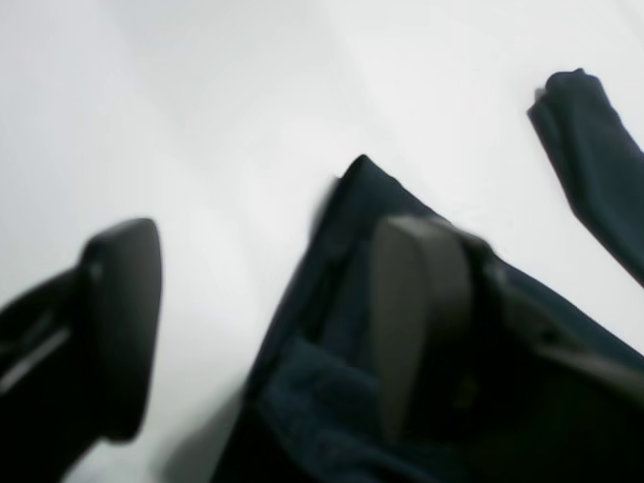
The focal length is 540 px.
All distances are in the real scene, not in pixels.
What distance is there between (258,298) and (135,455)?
0.070 meters

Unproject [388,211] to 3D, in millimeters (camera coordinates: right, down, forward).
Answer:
(27, -12, 232)

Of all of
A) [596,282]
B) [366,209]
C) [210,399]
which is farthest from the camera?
[596,282]

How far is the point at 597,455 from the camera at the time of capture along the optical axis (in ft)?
0.221

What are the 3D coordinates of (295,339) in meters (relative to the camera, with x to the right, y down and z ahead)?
(-0.010, 0.036, 0.191)

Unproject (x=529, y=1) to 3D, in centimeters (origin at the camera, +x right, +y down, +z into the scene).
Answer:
(12.2, -14.2, 34.3)

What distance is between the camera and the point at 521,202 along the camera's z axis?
283 mm

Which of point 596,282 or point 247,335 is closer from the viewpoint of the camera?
point 247,335

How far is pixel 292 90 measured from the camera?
242 mm

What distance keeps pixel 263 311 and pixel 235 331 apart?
13 mm

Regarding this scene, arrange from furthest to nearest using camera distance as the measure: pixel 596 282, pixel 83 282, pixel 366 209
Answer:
pixel 596 282
pixel 366 209
pixel 83 282

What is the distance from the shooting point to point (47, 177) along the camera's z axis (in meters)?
0.182

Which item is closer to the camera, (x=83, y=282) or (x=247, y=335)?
(x=83, y=282)

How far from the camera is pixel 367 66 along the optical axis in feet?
0.877

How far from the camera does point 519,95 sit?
309 mm

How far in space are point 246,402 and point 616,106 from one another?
0.976 feet

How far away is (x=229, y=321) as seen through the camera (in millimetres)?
193

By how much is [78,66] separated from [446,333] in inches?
7.15

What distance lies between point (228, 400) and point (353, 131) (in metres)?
0.133

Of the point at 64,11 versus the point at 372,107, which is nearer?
the point at 64,11

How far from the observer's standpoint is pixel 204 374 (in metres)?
0.182

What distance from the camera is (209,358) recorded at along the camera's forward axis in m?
0.185

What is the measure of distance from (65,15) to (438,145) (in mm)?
173
